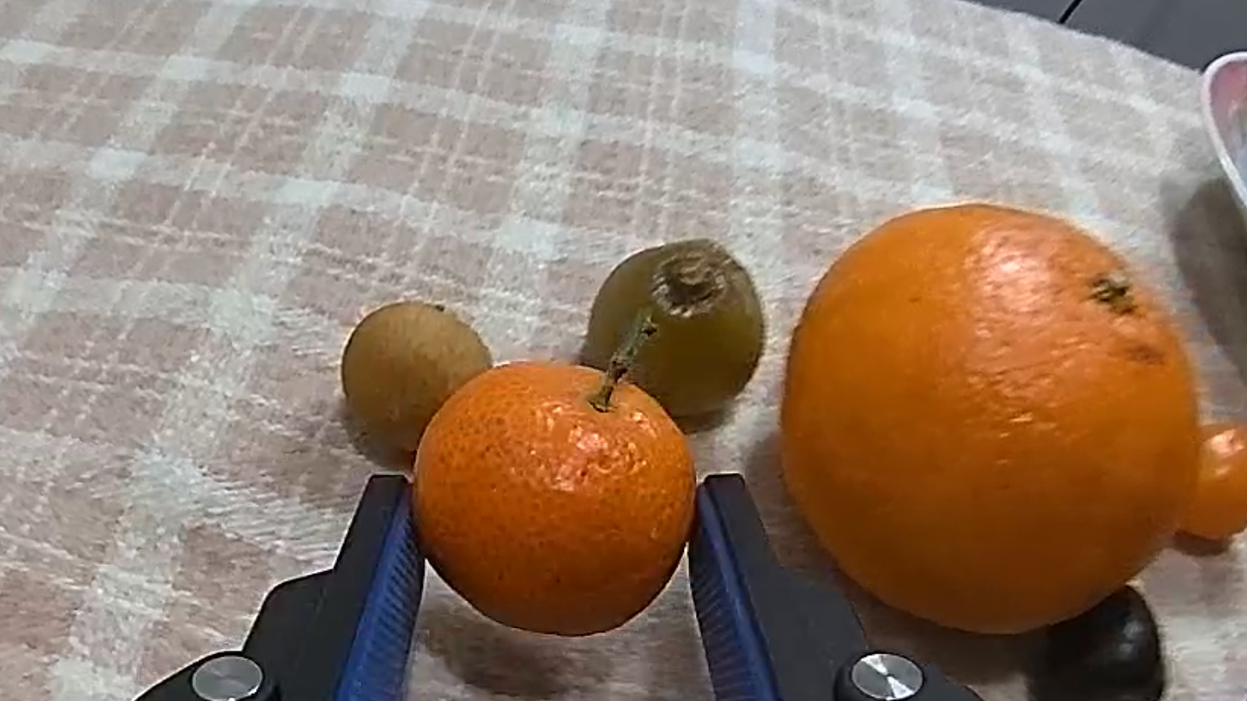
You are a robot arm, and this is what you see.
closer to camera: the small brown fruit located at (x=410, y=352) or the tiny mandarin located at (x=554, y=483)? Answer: the tiny mandarin
